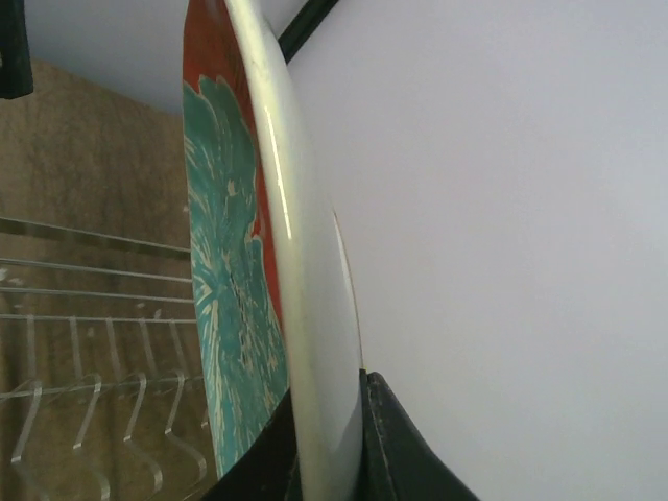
- Of pixel (86, 469) and pixel (562, 299), which has the smaller depth?
- Pixel (86, 469).
- How far does the camera sit from pixel (518, 75)? Roughly is fine.
- ~46 centimeters.
- Okay, pixel (429, 57) versus pixel (527, 32): which one's closer to the camera?
- Pixel (527, 32).
- What is the depth value of pixel (36, 37)? Roughly is fine.
- ~57 centimeters.
- Taking depth into account, what's the distance between pixel (518, 75) and pixel (36, 37)? Roughly is fine.
- ~64 centimeters.
- Give me the range from the camera to pixel (649, 378). Roughly is fine.
- ~35 centimeters.
